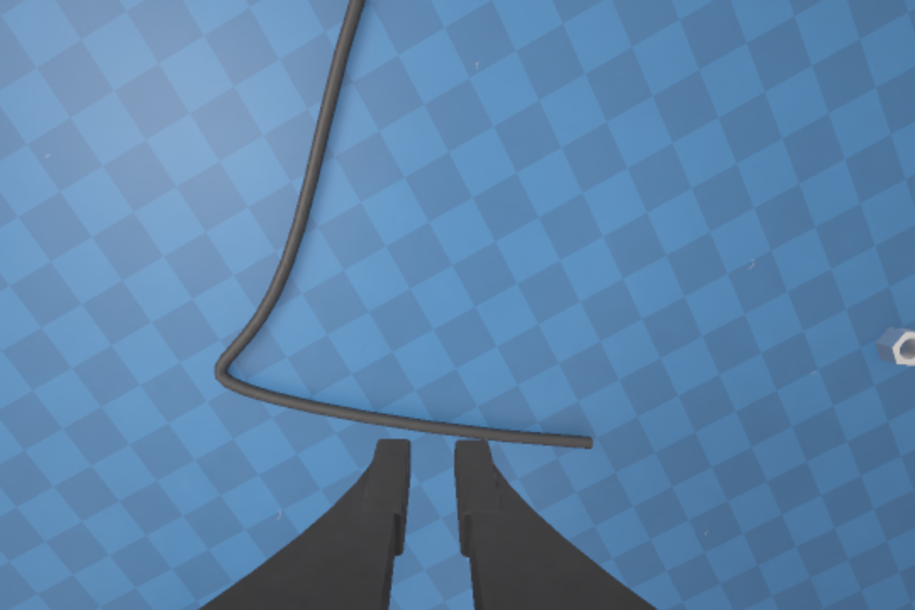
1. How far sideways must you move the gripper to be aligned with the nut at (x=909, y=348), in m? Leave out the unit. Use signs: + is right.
+0.234
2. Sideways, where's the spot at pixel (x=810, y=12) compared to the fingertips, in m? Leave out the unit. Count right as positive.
+0.163
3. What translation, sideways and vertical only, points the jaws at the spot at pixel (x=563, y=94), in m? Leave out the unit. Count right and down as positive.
[+0.057, -0.112]
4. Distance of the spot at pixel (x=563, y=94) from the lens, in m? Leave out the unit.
0.201
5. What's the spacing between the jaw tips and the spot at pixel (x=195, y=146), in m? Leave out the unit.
0.172
